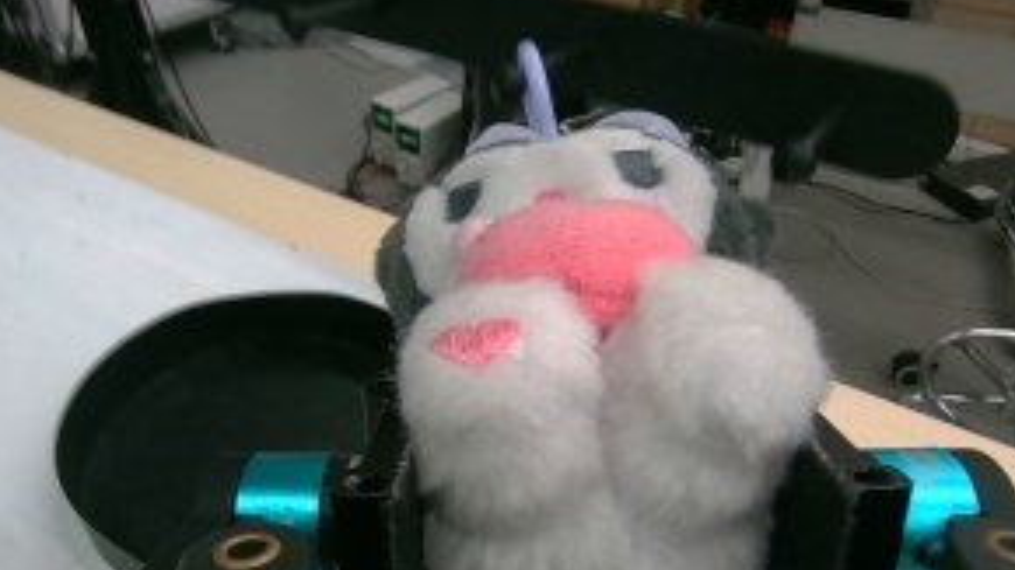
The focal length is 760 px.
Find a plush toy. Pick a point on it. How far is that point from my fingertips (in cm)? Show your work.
Where the fingertips would meet: pixel (564, 434), depth ~ 11.2 cm
Plush toy: pixel (614, 372), depth ~ 7.6 cm
Forward = object depth - fingertip depth = 7.6 - 11.2 = -3.6 cm
Right of the fingertips ~ 0.2 cm
Down from the fingertips ~ -0.8 cm
Total distance = sqrt(forward**2 + right**2 + down**2) = sqrt((-3.6)**2 + 0.2**2 + (-0.8)**2) = 3.7 cm
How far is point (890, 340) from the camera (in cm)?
145.5
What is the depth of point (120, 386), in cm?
33.5
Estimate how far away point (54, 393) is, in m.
0.350
